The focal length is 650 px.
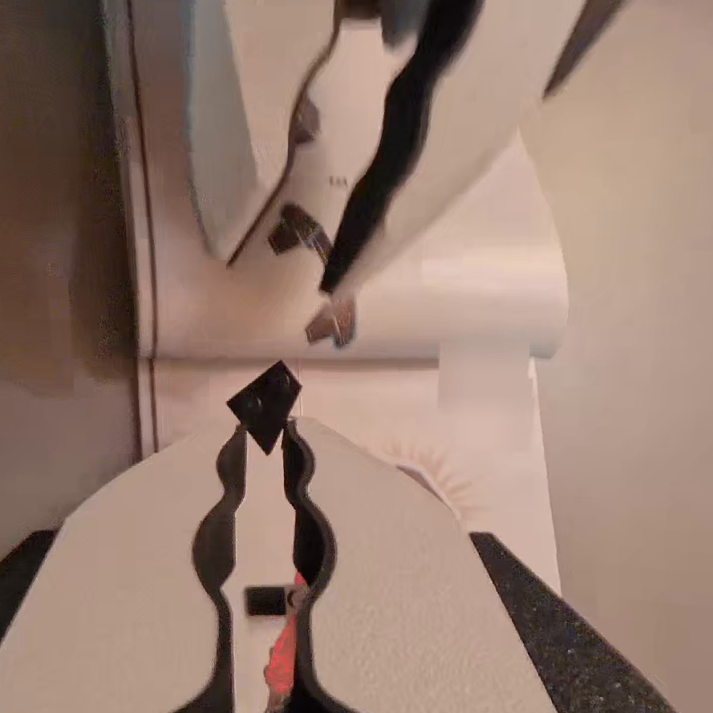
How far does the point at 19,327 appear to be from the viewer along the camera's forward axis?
6.53 inches

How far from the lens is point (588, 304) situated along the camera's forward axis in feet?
0.782

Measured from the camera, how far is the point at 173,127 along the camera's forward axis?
0.185 metres

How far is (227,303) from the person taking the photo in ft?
0.552

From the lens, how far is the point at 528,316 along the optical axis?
0.206 m

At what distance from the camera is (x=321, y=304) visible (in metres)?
0.178

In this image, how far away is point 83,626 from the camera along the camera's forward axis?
71 millimetres

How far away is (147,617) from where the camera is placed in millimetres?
73

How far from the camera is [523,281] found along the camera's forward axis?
20.7 cm
